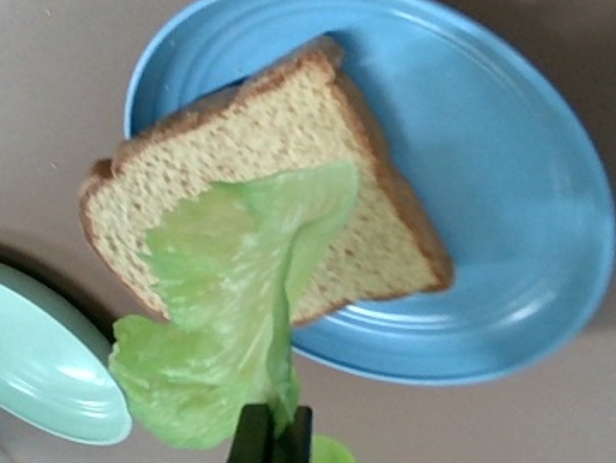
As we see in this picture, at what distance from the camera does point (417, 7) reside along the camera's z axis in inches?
7.94

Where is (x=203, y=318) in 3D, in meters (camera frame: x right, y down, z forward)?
(-0.024, 0.020, 0.156)

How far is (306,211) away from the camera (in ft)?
0.538

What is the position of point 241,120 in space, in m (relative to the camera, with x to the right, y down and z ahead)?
(-0.024, -0.040, 0.241)

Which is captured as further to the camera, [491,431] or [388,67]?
[491,431]

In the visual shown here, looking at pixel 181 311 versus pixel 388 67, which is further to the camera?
pixel 388 67

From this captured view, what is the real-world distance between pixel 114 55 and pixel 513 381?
0.244 meters

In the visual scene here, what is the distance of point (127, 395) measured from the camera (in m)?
0.176

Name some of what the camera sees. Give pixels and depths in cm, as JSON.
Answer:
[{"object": "blue plate", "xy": [493, 134], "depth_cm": 23.2}, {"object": "bread slice", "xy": [237, 143], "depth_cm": 24.6}]

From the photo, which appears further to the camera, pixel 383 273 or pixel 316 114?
pixel 383 273

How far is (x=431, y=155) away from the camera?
252mm

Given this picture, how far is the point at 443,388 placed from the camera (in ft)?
1.166

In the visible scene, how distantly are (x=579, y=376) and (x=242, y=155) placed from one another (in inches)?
7.50

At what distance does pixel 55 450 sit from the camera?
2.112 ft

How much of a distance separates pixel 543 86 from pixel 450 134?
47 mm

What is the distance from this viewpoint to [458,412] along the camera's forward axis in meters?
0.364

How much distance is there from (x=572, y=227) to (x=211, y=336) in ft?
0.470

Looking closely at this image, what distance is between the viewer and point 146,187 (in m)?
0.274
